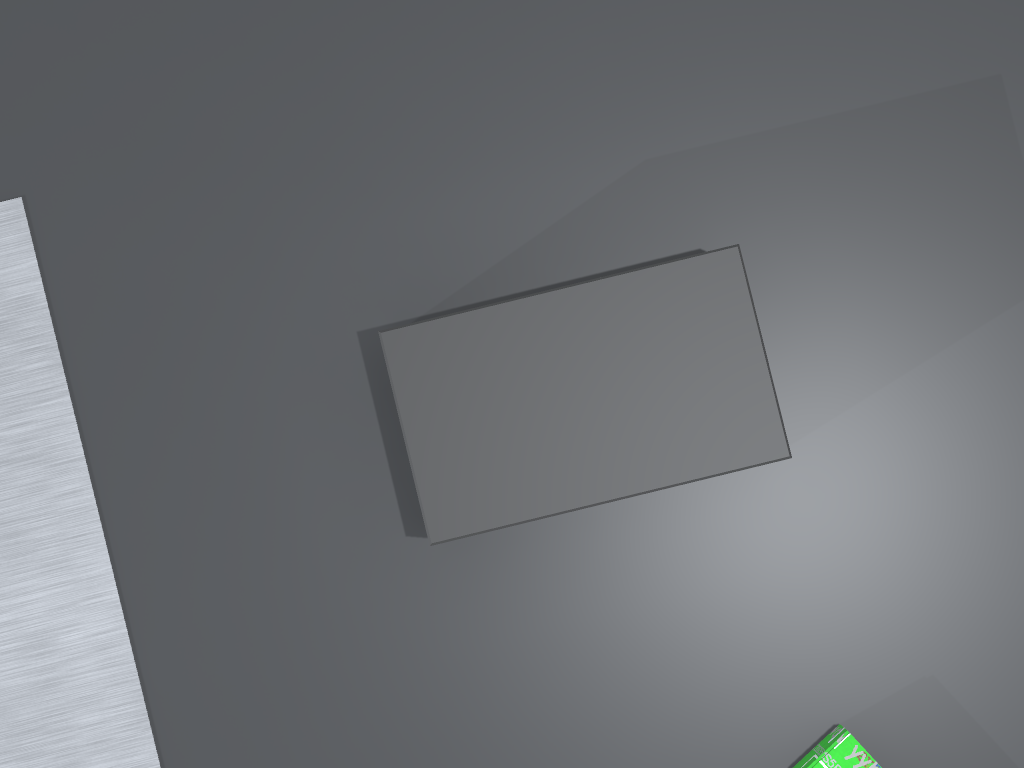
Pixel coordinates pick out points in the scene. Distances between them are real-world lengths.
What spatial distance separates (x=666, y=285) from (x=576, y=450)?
60 mm

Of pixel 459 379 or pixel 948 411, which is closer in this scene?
pixel 459 379

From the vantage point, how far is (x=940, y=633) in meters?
0.60

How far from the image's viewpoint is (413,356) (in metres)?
0.56

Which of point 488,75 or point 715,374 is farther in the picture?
point 488,75

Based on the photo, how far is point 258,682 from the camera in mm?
601

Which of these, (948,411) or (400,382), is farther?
(948,411)

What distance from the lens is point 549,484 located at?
0.56m

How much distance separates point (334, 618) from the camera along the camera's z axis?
0.60 metres

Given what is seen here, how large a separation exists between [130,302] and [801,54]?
247mm

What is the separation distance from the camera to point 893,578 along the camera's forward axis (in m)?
0.60

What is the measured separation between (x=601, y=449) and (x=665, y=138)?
0.390 ft

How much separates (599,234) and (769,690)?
0.17 m

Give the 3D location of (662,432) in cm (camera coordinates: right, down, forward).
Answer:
(4.8, 1.5, 55.9)

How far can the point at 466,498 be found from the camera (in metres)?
0.56

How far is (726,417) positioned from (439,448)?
0.302ft

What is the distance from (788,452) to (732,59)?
143 mm

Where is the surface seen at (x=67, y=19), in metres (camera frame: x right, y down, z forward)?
(-0.154, -0.126, 0.608)

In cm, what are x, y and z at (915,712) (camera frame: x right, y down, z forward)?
(13.8, 11.2, 60.0)

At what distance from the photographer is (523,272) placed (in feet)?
1.99

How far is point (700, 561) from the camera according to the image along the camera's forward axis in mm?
602
